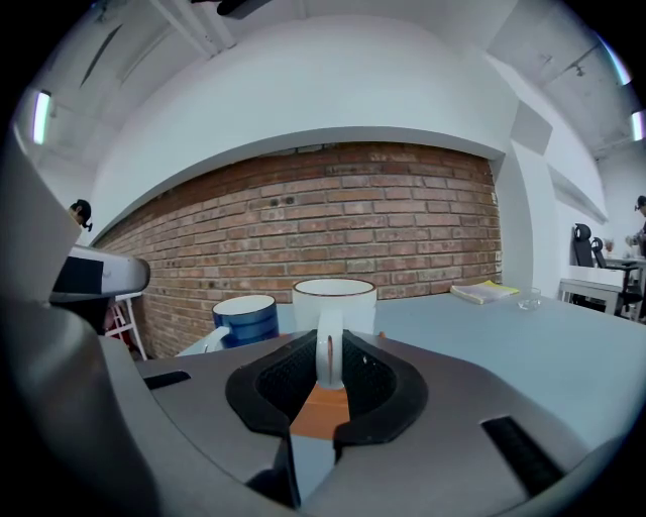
Need depth of the blue cup at pixel [245, 317] from the camera. [inches] A rough figure will do. Tell me briefly. Roughly 5 in.
If I'm looking through this camera, how far away is point [256, 125]? [inches] A rough figure will do. Tell me briefly. Roughly 18 in from the viewpoint.
More than 40 in between the camera and point [445, 246]? no
Estimate how far the blue cup at pixel [245, 317] lies from point [402, 144] in the physical scene. [inches] A rough figure will do. Tell me briefly. Straight line: 32 in.
So how far away from us is point [366, 243] in this picture? [inches] A rough figure will do. Tell me briefly. Its depth is about 23 in.
Estimate the distance from the camera to point [300, 144]. [inches] A rough figure will do. Tell me briefly. The camera is 21 in from point [300, 144].
From the camera, how far is point [402, 144]? [inches] A rough figure will do. Tell me briefly. Roughly 22 in.
Tell me the distance from the viewpoint to point [335, 233]. [inches] A rough figure will do. Tell me briefly. Depth: 24 in.
